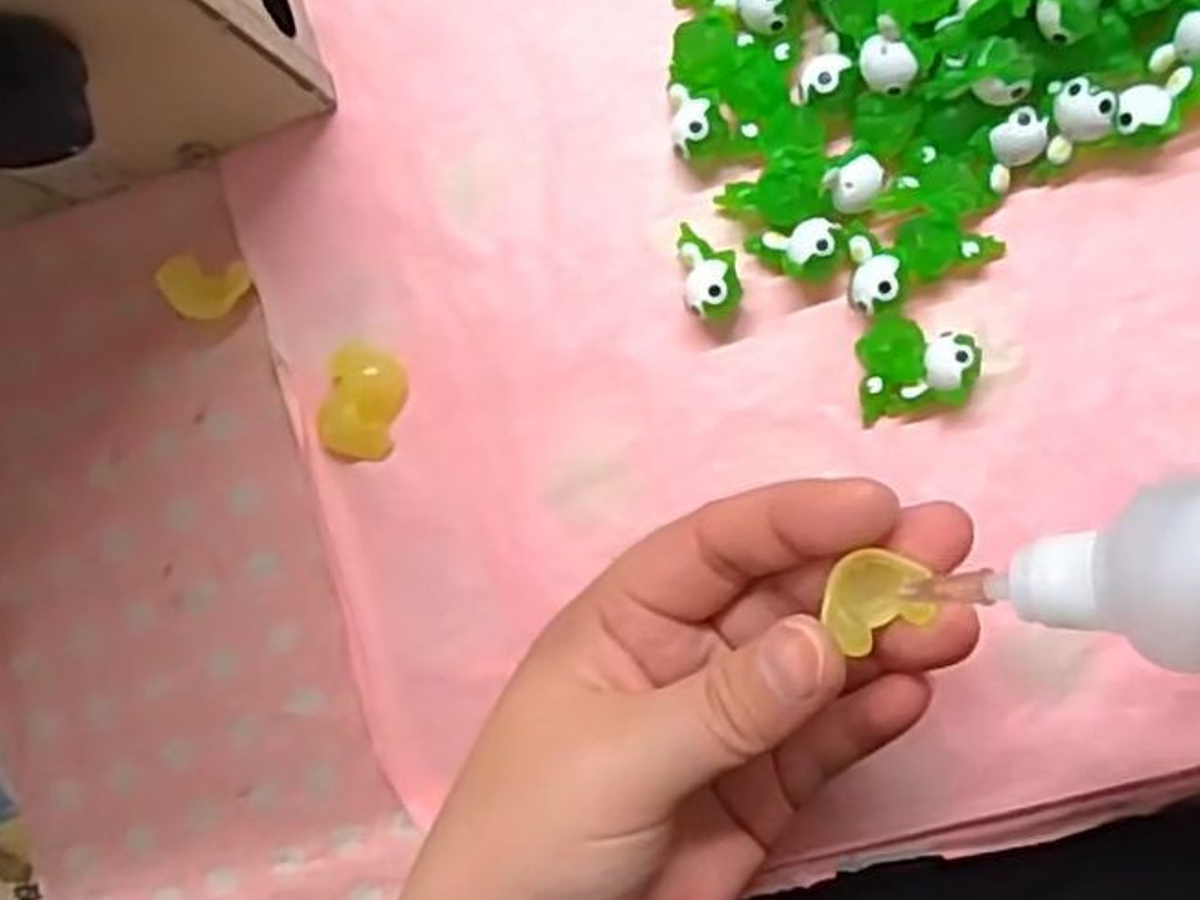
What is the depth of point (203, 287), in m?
0.308
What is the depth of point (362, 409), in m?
0.305
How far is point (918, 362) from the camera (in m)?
0.278
